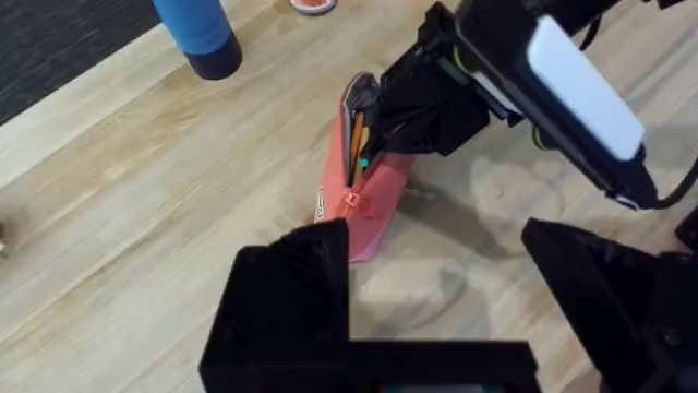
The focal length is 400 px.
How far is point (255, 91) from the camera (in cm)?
56.4
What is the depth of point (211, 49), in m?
0.517
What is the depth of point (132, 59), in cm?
58.6
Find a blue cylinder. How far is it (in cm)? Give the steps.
Pixel: (194, 20)
Endpoints: (177, 44), (227, 19)
Size in the image = √((227 − 177)² + (44 − 19)²) = 56 px
Actual size ≈ 7.0 cm
Depth = focal length × actual size / size in the image = 400 × 7.0 / 56 = 50.0 cm
